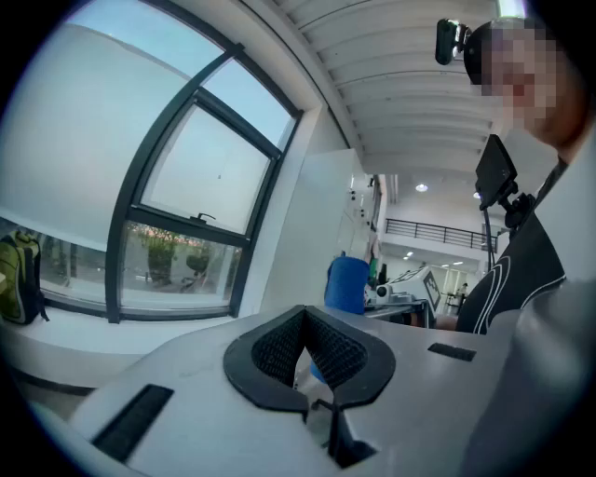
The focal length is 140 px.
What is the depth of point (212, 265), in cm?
104.9
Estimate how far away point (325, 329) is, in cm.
8.0
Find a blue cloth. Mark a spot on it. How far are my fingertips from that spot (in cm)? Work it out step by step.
Where the fingertips would meet: pixel (310, 303), depth ≈ 11.0 cm
Blue cloth: pixel (346, 274), depth ≈ 14.5 cm
Forward = object depth - fingertip depth = 14.5 - 11.0 = 3.5 cm
Right of the fingertips ≈ 4.2 cm
Down from the fingertips ≈ -1.5 cm
Straight-line distance = √(forward² + right² + down²) = √(3.5² + 4.2² + (-1.5)²) = 5.7 cm
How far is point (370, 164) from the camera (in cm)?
216.8
